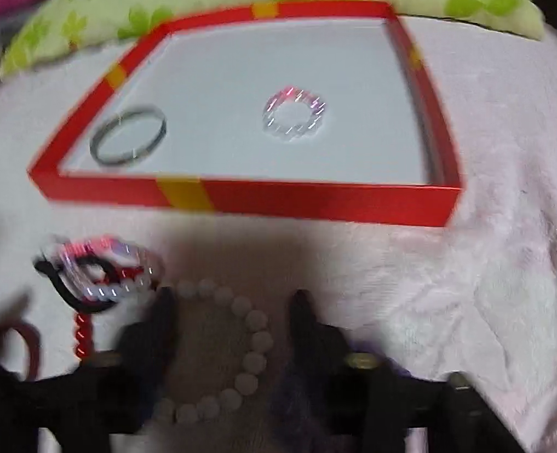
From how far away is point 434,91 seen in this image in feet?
0.61

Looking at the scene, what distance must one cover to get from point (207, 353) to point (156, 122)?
178 mm

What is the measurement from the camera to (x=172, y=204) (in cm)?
18.1

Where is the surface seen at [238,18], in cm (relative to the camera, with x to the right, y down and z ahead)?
(-3.8, -23.4, 32.6)

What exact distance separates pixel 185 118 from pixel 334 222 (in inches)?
5.53

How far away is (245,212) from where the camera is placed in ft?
0.58

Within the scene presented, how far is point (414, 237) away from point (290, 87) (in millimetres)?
141

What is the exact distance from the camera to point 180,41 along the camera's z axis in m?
0.34

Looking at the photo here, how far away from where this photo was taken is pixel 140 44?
30.0 cm

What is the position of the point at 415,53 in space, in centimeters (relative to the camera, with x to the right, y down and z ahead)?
(11.0, -12.8, 21.9)

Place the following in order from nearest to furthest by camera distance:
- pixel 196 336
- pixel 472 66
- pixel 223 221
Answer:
1. pixel 196 336
2. pixel 223 221
3. pixel 472 66

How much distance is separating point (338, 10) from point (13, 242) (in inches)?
14.91

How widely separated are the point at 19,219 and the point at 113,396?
0.21 m

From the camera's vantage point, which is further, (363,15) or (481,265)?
(363,15)

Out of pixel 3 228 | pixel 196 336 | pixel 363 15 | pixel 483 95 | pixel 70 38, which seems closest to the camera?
pixel 196 336

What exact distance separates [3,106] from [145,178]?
1.375 ft

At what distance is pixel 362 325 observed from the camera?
0.14m

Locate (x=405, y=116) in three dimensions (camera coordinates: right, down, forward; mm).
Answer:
(89, -73, 212)

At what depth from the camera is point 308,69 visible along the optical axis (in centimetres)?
25.6

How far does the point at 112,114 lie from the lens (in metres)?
0.26

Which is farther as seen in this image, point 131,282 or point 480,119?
point 480,119

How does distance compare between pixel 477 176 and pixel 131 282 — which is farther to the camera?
pixel 477 176

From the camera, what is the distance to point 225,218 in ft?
0.59
